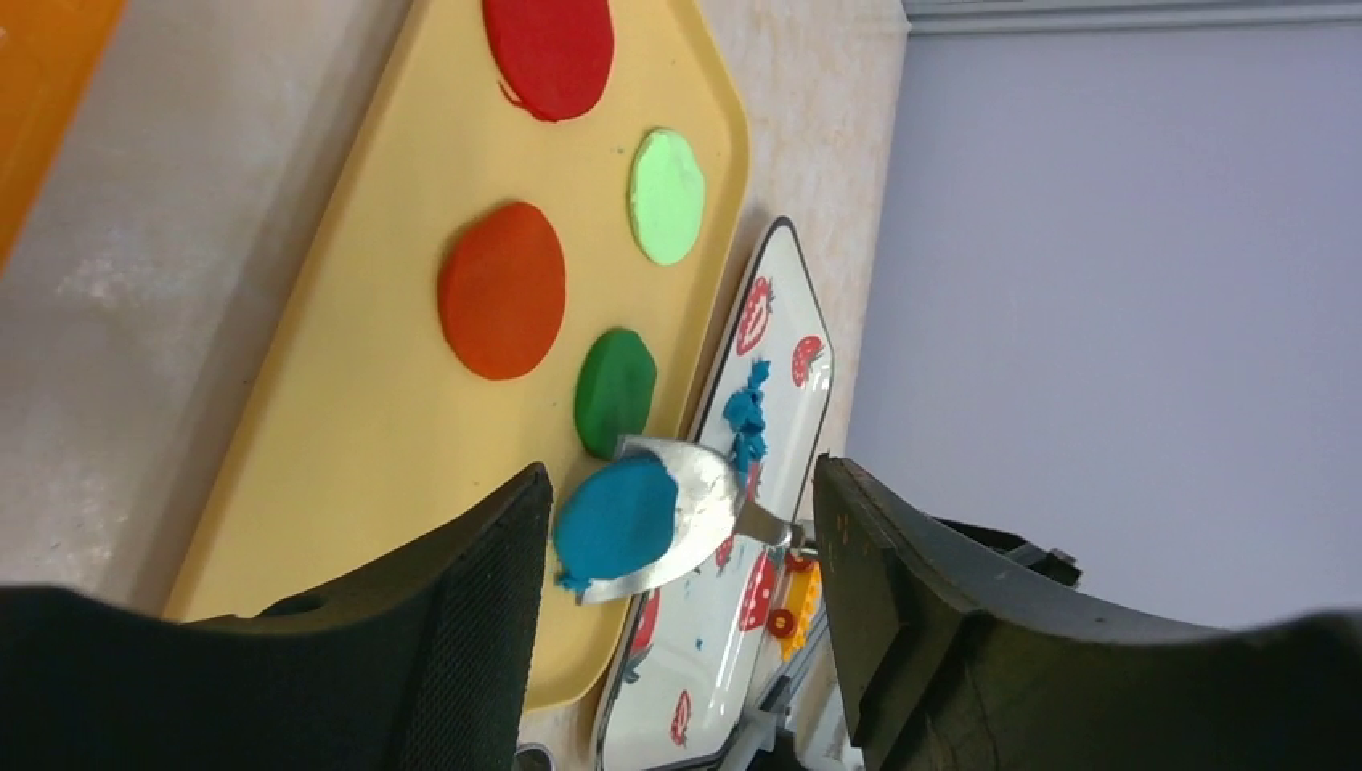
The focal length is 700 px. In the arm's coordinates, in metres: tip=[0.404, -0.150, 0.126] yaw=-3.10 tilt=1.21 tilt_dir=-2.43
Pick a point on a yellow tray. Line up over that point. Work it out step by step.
Yellow tray: pixel (384, 437)
Going straight down, the gripper lands at: (357, 414)
Error right in the picture ≈ 0.009 m
Error up in the picture ≈ -0.009 m
Picture right, in the arm's axes = (cos(yaw), sin(yaw)) = (cos(-3.10), sin(-3.10)) = (-0.999, -0.042)
Picture up, in the arm's axes = (-sin(yaw), cos(yaw)) = (0.042, -0.999)
Move = error right * picture right + error up * picture up = 0.009 * (-0.999, -0.042) + (-0.009) * (0.042, -0.999) = (-0.009, 0.009) m
Goal = tip + move = (0.404, -0.150) + (-0.009, 0.009) = (0.395, -0.141) m
Distance to move = sqrt((-0.009)^2 + 0.009^2) = 0.013 m
Lined up before the move (within 0.02 m)? 0.013 < 0.02, so yes
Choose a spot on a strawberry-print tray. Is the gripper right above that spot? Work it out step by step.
Strawberry-print tray: pixel (668, 713)
Going straight down, the gripper lands at: (357, 414)
Error right in the picture ≈ 0.217 m
Error up in the picture ≈ -0.265 m
Picture right, in the arm's axes = (cos(yaw), sin(yaw)) = (cos(-3.10), sin(-3.10)) = (-0.999, -0.042)
Picture up, in the arm's axes = (-sin(yaw), cos(yaw)) = (0.042, -0.999)
Move = error right * picture right + error up * picture up = 0.217 * (-0.999, -0.042) + (-0.265) * (0.042, -0.999) = (-0.228, 0.256) m
Goal = tip + move = (0.404, -0.150) + (-0.228, 0.256) = (0.176, 0.106) m
Distance to move = sqrt((-0.228)^2 + 0.256^2) = 0.343 m
Lined up (within 0.02 m)? 0.343 >= 0.02, so no
